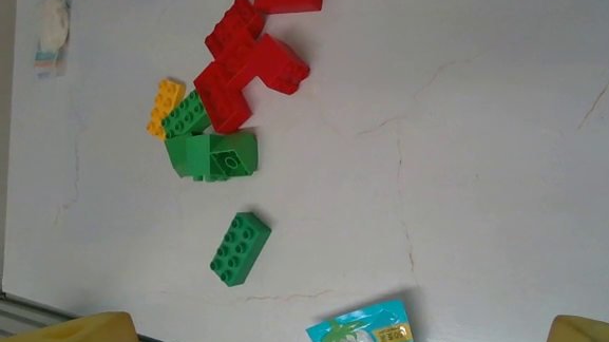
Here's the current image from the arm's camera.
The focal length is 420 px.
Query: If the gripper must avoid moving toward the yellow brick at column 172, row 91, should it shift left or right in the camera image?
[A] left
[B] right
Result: [B] right
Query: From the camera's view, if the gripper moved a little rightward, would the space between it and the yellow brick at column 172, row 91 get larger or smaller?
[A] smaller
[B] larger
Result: [B] larger
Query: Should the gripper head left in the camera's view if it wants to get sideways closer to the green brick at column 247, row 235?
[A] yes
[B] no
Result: [A] yes
